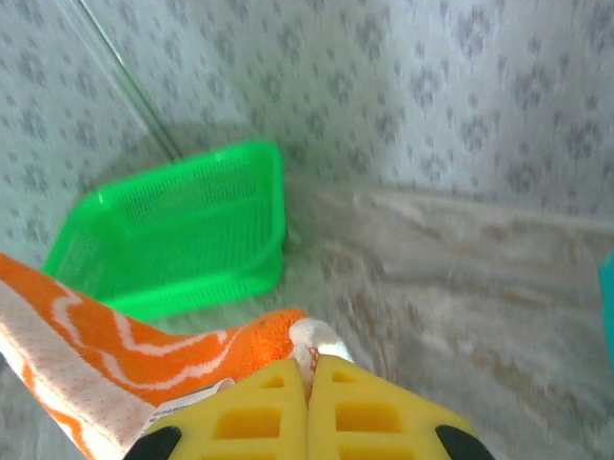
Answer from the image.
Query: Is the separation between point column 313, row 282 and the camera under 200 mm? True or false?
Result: false
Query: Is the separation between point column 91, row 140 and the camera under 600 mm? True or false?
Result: false
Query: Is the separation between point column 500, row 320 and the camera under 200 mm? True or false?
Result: false
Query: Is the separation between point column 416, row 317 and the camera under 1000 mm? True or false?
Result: true
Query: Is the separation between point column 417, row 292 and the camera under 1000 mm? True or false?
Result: true
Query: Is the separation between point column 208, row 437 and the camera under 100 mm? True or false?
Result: true
